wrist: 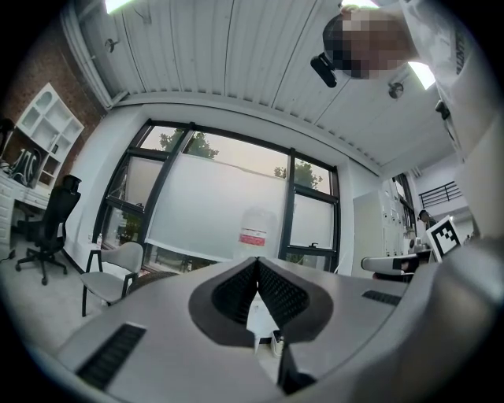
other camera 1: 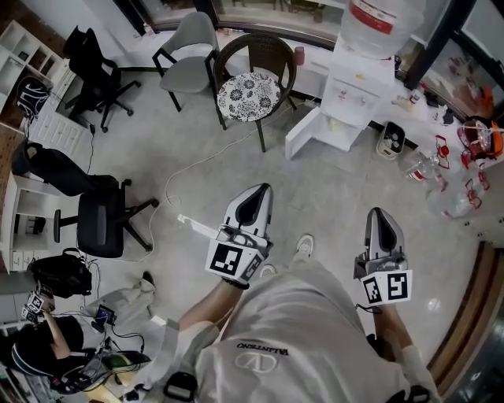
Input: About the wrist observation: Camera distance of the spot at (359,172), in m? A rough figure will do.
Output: 1.7 m
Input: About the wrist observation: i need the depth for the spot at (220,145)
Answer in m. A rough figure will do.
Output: 1.6 m
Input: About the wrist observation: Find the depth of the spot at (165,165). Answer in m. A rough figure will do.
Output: 1.3 m
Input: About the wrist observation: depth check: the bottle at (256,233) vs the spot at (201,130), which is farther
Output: the spot at (201,130)
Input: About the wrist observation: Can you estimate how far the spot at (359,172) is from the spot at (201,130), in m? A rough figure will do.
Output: 2.7 m
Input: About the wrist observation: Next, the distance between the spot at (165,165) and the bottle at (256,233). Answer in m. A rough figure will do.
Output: 1.4 m
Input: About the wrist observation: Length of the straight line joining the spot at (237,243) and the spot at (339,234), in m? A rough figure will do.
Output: 1.6 m
